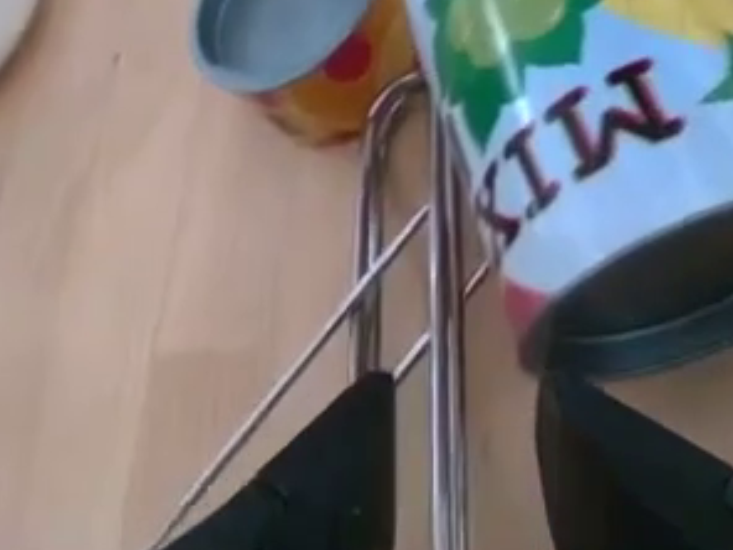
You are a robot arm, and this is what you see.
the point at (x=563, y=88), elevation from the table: 6.0cm
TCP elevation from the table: 6.8cm
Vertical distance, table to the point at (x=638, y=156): 6.0cm
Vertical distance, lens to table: 16.9cm
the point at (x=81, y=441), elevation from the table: 0.0cm
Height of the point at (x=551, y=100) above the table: 6.0cm
